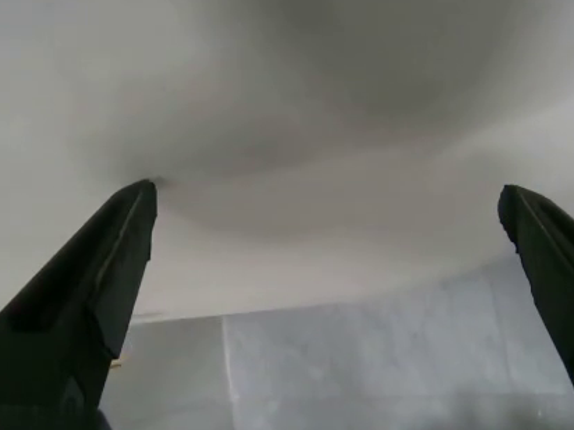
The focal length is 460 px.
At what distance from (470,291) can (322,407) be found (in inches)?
13.98

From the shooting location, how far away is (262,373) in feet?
3.099

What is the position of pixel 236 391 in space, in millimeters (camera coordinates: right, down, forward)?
(-104, 365, 953)

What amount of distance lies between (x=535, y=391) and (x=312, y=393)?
38.8 centimetres

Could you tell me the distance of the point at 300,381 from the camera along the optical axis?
882 mm

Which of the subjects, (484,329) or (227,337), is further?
(227,337)

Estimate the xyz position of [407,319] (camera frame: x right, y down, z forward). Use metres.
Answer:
(0.199, 0.172, 0.752)

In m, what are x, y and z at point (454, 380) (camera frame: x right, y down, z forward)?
(0.257, 0.254, 0.697)

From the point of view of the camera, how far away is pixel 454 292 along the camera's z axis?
27.75 inches

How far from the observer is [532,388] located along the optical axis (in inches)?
24.80

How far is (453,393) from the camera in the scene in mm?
697

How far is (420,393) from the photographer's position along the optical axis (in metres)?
0.731

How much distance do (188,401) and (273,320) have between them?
0.720ft

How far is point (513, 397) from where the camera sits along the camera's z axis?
0.645 m

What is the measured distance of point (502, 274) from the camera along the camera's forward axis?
0.664m

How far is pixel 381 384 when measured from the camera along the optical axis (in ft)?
2.541

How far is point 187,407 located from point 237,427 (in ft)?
0.461

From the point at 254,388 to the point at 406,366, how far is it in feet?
1.154

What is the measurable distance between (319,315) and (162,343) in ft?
0.956

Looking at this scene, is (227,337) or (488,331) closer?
(488,331)
